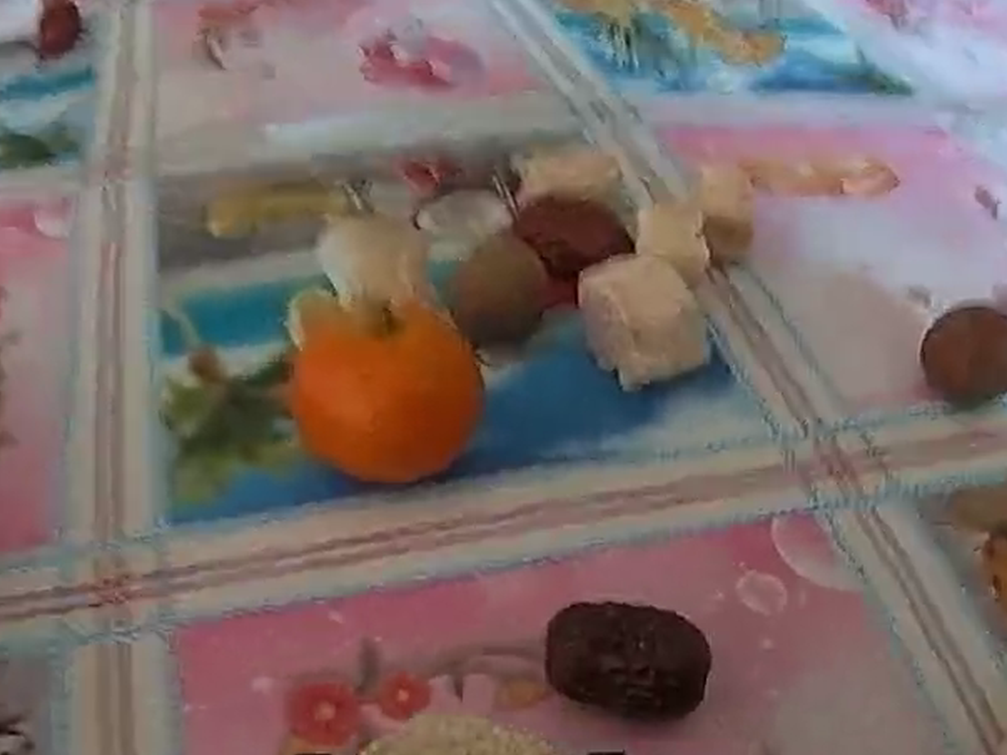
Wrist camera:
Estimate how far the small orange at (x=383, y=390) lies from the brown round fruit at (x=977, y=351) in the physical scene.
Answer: 132 mm
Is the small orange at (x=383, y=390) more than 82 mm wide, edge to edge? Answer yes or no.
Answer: No
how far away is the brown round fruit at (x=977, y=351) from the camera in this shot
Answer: 204 mm
